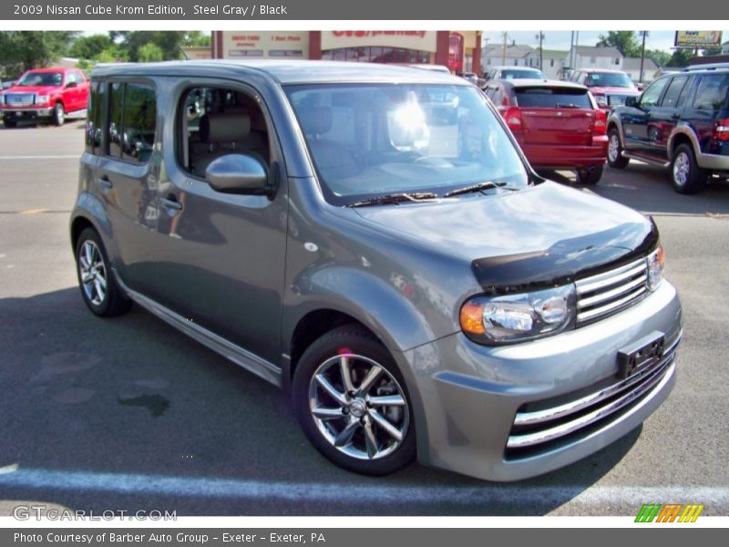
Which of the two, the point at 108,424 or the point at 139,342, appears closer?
the point at 108,424

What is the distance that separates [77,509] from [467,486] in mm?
1812

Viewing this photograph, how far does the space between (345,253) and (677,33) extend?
72.1 meters

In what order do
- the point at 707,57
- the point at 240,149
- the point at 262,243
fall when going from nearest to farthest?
the point at 262,243 → the point at 240,149 → the point at 707,57

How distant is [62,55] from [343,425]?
52.6 m

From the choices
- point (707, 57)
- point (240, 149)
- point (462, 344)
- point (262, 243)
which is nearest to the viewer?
point (462, 344)

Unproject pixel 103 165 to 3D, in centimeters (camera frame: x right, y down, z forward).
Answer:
(-193, -80, 515)

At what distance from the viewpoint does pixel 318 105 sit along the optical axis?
12.4ft

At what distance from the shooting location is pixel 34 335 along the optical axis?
525 cm

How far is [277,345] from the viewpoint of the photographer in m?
3.66

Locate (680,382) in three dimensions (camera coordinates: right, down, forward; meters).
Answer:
(2.01, 0.69, 4.44)

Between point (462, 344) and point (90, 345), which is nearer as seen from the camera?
point (462, 344)

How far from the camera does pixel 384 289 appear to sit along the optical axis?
304 centimetres

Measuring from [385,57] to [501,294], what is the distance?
4104 cm

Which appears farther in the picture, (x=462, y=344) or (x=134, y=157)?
(x=134, y=157)

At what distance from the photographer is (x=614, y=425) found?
124 inches

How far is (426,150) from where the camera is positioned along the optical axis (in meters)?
4.06

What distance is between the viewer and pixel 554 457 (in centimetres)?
295

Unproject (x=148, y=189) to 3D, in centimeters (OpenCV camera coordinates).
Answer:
(-140, -55, 452)

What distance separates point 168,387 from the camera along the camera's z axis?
4.38 meters

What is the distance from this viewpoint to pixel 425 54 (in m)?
41.8

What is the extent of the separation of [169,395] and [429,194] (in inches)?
79.4

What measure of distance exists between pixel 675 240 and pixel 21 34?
4622 centimetres
